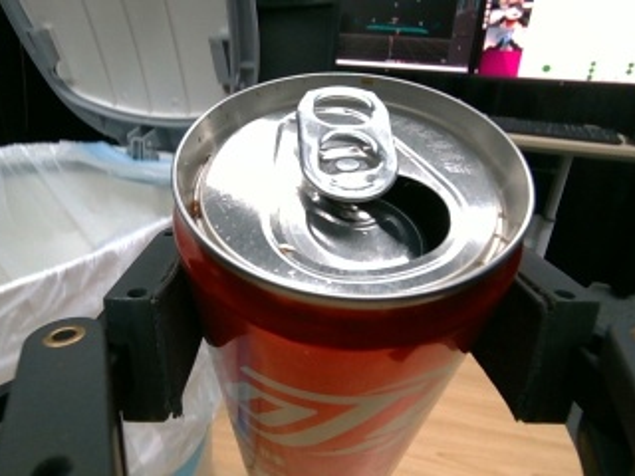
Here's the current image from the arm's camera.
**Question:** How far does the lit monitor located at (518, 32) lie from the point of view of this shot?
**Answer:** approx. 1579 mm

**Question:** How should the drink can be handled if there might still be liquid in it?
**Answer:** Keep it upright and grip it gently.

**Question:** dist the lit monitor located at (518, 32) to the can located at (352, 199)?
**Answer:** approx. 1820 mm

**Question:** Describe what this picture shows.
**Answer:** A gripper holds an opened red drink can above a wooden surface, with a lined bin on the left and lit screens in the background.

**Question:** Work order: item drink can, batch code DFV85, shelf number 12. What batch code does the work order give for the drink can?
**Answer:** DFV85

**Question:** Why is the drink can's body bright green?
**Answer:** The can's body is red, not green.

